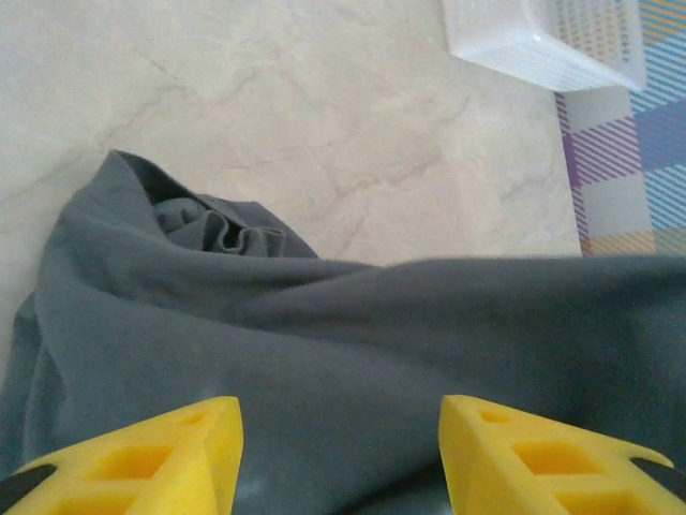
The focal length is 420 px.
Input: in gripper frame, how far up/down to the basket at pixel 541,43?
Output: 8.2 centimetres up.
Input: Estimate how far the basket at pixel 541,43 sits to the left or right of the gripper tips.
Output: 18.9 centimetres right.
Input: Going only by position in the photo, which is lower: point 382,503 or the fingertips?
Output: Point 382,503.
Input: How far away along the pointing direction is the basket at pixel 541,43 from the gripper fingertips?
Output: About 36.4 centimetres.
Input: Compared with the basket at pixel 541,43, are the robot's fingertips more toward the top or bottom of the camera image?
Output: Bottom.
